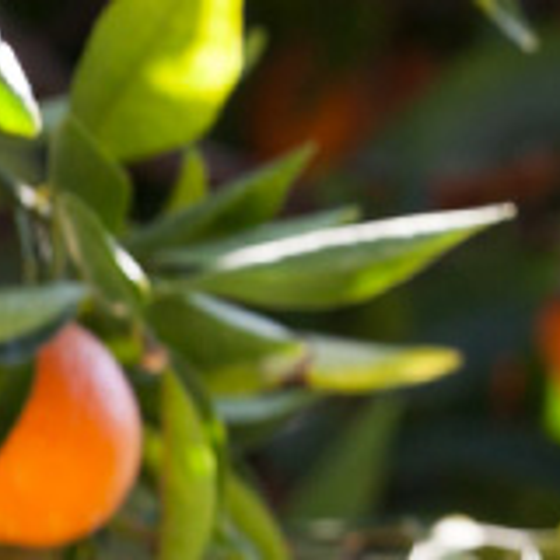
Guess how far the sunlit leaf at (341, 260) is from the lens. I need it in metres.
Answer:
1.61 m.
